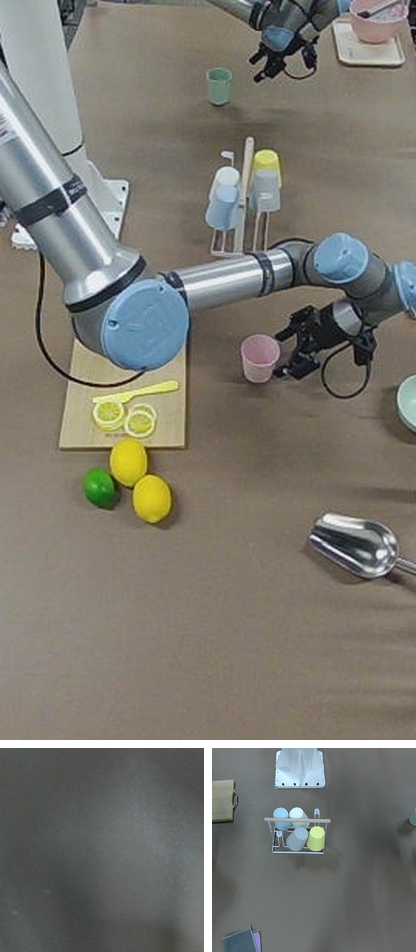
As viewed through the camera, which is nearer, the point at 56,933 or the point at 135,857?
the point at 135,857

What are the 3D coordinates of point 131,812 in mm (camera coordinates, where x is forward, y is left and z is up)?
(127, -9, 11)

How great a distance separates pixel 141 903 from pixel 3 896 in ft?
0.152

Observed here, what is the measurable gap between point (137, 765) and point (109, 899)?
5.0cm

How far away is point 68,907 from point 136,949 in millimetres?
33

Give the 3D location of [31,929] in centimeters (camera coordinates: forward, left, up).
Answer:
(15.6, 2.5, -2.8)

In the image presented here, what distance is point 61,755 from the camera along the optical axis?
0.116 m

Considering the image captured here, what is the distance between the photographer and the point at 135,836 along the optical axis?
0.433 ft

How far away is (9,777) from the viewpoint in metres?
0.120

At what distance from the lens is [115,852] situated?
0.445ft

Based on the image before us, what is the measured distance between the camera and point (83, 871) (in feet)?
0.459

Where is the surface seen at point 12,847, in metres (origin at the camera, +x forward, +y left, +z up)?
(0.134, 0.027, 0.001)

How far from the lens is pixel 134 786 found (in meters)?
0.122

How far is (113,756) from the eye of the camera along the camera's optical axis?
11.7 centimetres

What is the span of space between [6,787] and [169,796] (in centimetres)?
4.5

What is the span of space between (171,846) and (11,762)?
0.174ft

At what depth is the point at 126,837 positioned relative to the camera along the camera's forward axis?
132 mm

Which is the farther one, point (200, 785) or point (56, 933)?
point (56, 933)

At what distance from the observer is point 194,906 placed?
15.0 cm
